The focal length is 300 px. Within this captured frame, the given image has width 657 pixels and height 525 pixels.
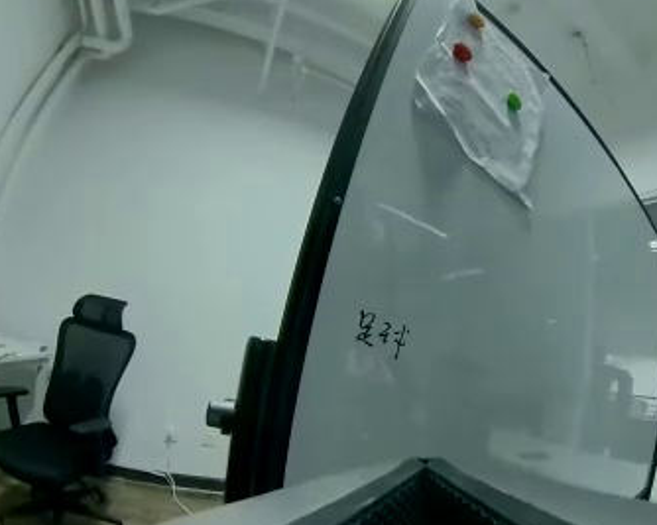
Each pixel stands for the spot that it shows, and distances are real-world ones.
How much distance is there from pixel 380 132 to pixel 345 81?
8.686 feet

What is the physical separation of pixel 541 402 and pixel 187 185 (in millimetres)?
2316

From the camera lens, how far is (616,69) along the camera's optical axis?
4.973 ft

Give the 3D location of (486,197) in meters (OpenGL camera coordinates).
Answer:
(0.169, 0.078, -0.297)

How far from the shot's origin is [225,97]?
2.296 meters

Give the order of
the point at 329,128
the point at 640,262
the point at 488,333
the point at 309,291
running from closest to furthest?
the point at 309,291, the point at 488,333, the point at 640,262, the point at 329,128

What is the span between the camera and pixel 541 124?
1.219ft

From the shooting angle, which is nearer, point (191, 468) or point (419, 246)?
point (419, 246)

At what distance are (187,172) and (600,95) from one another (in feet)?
10.743

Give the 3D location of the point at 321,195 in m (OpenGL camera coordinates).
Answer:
(-0.006, 0.051, -0.235)

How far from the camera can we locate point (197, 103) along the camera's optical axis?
7.269 ft

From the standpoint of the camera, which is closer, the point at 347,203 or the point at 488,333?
the point at 347,203

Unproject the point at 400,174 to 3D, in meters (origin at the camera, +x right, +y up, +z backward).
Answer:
(0.061, 0.081, -0.261)

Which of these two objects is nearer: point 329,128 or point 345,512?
point 345,512

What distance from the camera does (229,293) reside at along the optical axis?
81.04 inches

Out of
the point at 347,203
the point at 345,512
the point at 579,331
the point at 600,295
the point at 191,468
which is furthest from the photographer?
the point at 191,468

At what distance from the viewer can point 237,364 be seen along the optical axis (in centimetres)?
198.1

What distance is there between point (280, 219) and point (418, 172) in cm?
204.7

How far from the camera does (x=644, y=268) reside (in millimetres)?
499

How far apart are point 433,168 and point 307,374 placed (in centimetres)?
21.9

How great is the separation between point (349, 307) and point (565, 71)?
9.667 ft

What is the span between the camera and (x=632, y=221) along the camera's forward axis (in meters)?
0.497

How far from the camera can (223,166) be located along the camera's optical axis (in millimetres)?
2203
